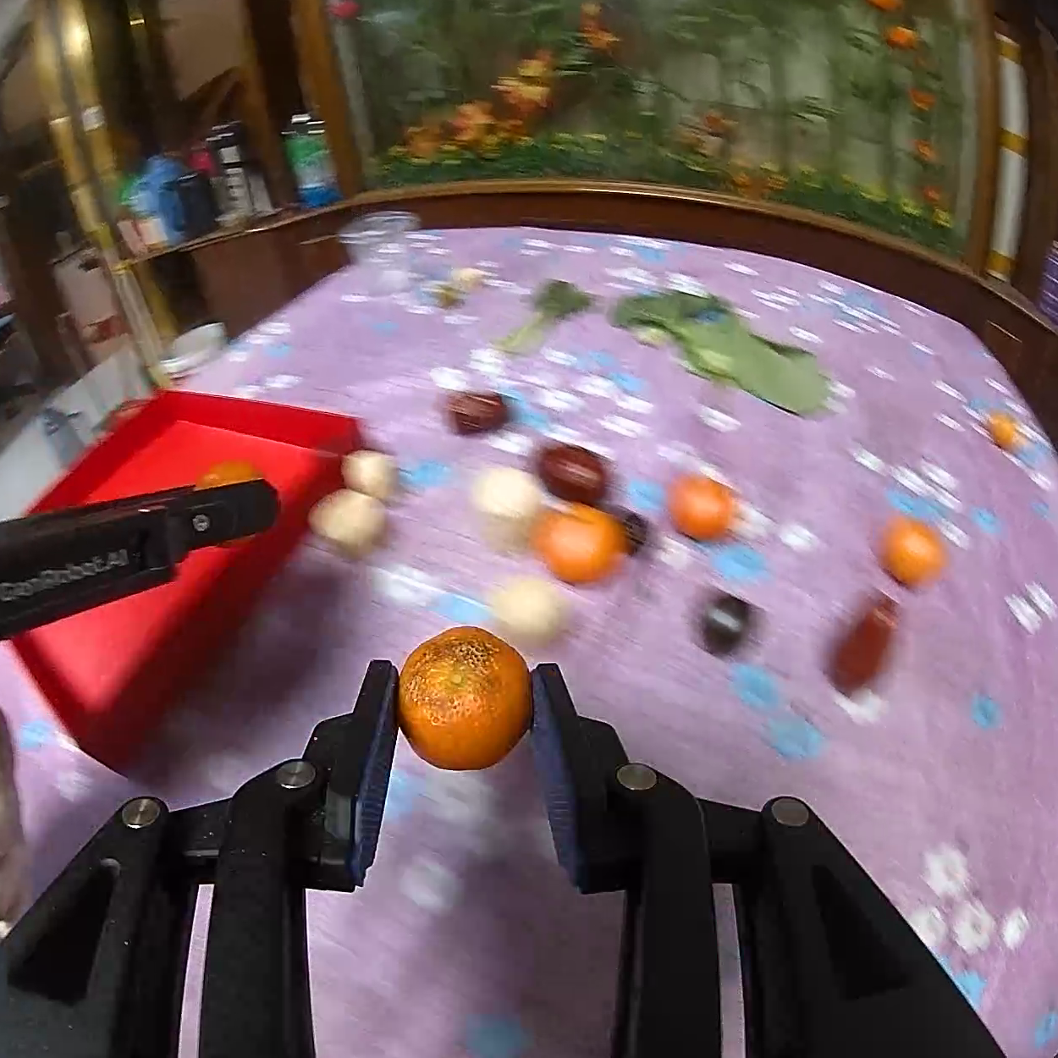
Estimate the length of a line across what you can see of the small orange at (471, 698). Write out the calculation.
Physical size: about 2.8 cm
Edge pixels: (398, 698), (531, 698)
Apparent size = 531 - 398 = 133 px
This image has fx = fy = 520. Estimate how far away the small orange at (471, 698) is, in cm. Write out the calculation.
Depth = focal length * physical size / apparent size = 520 * 2.8 / 133 = 10.9 cm
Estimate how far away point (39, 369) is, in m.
2.69
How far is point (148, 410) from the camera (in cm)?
37.9
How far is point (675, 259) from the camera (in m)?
0.52
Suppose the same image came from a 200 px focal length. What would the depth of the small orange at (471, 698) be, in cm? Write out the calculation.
Depth = focal length * physical size / apparent size = 200 * 2.8 / 133 = 4.2 cm
